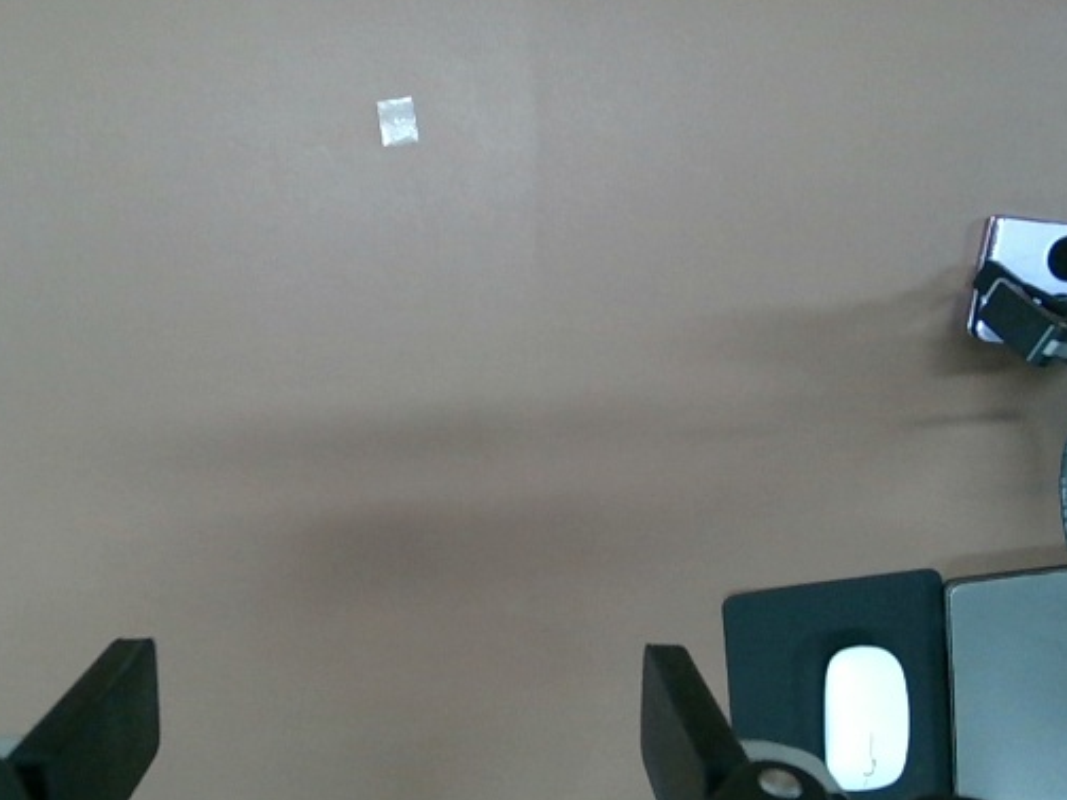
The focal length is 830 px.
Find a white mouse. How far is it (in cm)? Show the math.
Position in the image: (864, 675)
Opposite edges: (826, 718), (908, 718)
Apparent span = 908 − 826 = 82 px
Actual span ≈ 5.9 cm
Distance = focal length × actual span ÷ apparent span = 830 × 5.9 ÷ 82 = 59.7 cm
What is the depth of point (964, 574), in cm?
59.6
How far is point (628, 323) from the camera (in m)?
0.569
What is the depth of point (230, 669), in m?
0.600
